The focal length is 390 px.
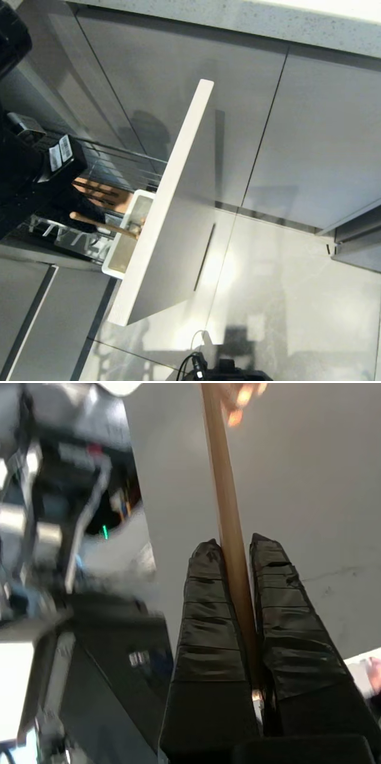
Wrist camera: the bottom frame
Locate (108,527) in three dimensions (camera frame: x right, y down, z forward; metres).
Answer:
(-0.211, -0.118, 1.001)

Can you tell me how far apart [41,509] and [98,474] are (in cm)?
14.7

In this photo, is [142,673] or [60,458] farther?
[60,458]

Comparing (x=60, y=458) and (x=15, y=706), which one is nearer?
(x=15, y=706)

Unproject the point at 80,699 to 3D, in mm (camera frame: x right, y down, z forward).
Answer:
(-134, 153, 475)

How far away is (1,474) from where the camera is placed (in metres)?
0.813

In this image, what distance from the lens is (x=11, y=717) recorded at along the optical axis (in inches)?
19.24

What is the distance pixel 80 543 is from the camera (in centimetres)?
101.6

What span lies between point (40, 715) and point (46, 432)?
0.463 m

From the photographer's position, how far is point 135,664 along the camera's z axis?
0.478 metres

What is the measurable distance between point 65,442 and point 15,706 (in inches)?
17.87

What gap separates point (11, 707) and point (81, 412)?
47.6 centimetres

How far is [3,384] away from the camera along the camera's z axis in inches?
23.32

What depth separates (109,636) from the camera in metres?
0.509

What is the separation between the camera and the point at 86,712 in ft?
1.508

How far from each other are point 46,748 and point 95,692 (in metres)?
0.184

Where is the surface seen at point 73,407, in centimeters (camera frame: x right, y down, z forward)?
(-19.7, -27.7, 65.4)

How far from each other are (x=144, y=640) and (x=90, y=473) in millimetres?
465

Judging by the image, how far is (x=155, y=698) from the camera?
1.360 feet

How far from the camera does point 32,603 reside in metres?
0.631
